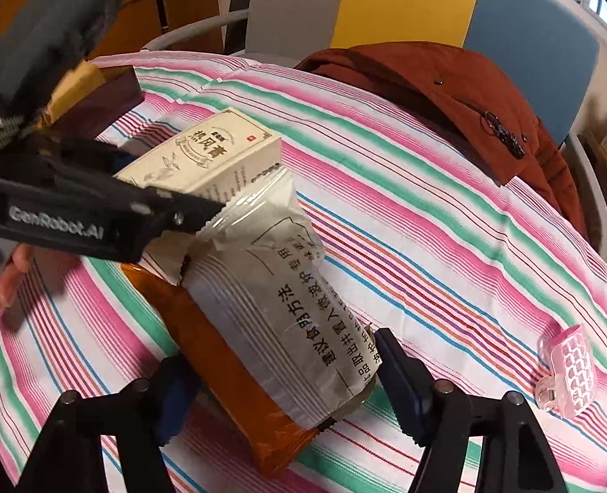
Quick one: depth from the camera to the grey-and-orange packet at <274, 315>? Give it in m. Maybe 0.087 metres.
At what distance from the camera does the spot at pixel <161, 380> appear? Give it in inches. The camera is 2.8 inches from the spot at pixel <161, 380>.
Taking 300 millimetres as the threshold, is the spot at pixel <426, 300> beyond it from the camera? No.
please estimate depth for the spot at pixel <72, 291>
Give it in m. The spot at pixel <72, 291> sits about 0.132 metres away.
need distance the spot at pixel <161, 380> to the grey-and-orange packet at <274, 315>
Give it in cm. About 4.5 centimetres.
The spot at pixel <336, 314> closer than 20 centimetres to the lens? Yes.
